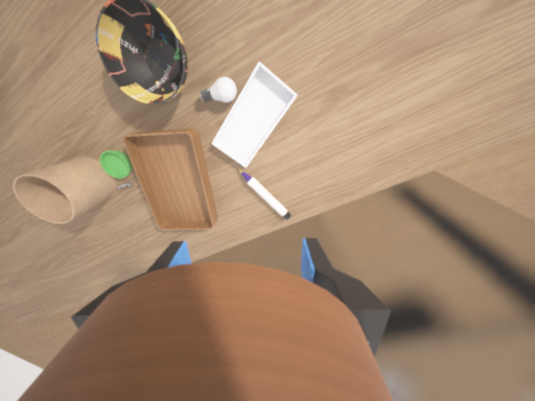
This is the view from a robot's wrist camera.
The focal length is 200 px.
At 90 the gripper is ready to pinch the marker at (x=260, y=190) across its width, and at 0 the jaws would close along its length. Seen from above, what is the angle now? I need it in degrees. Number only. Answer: 48
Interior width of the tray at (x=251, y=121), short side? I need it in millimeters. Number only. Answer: 62
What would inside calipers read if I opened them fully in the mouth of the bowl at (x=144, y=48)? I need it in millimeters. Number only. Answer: 103
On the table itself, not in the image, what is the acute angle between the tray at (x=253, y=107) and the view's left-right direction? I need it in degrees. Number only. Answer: 54
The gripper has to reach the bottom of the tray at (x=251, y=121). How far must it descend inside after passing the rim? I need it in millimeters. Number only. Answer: 15
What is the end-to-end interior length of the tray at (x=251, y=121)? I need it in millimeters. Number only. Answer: 131
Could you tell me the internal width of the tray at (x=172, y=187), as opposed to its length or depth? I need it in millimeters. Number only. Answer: 111
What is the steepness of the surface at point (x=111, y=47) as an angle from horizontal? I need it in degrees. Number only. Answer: 70
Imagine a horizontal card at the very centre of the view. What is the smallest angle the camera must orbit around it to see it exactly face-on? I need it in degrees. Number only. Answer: 29
